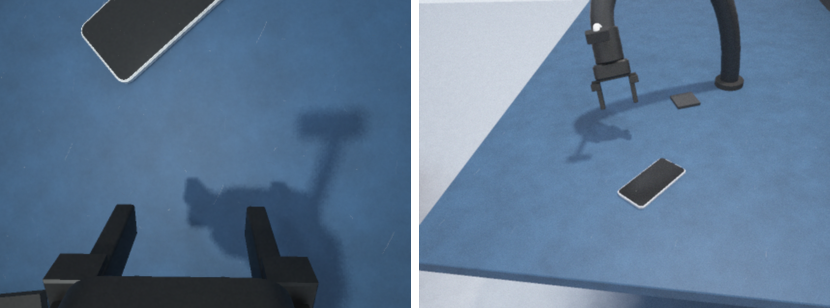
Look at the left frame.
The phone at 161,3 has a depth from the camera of 28.2 centimetres.
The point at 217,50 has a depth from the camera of 28.4 centimetres.
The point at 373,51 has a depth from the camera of 26.4 centimetres.
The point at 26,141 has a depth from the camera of 31.3 centimetres.
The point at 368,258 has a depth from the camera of 26.8 centimetres.
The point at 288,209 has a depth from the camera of 27.7 centimetres.
